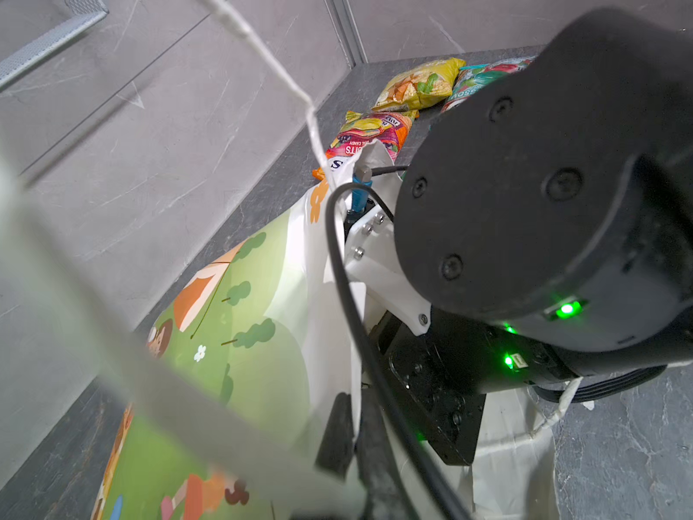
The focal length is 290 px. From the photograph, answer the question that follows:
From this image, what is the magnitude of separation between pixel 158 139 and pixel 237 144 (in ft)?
0.433

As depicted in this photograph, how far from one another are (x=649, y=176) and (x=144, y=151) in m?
0.568

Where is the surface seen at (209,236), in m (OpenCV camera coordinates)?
(-0.250, -0.041, 0.542)

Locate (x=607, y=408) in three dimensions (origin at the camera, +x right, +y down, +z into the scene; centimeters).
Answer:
(18.8, 10.0, 20.7)

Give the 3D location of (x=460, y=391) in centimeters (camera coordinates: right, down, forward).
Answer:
(6.1, 6.5, 15.6)

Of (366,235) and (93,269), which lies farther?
(93,269)

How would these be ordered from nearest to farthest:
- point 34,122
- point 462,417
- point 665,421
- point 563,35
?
point 563,35 < point 462,417 < point 665,421 < point 34,122

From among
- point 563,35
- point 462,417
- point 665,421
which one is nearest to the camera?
point 563,35

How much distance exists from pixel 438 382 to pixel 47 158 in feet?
1.736

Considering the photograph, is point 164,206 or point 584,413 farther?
point 164,206

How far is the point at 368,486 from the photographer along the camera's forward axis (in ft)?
0.197

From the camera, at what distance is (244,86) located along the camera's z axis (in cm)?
53.8

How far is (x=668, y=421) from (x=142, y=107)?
0.661m

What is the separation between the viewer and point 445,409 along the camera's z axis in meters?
0.146

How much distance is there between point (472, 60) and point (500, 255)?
0.571 meters

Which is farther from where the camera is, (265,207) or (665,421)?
(265,207)

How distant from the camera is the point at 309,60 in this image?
24.35 inches

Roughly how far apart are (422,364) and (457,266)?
94mm

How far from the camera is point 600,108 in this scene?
0.167 feet

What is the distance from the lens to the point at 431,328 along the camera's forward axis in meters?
0.157

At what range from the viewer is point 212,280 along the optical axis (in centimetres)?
19.4

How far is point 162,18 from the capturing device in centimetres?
42.5

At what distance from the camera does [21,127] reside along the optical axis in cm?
36.3
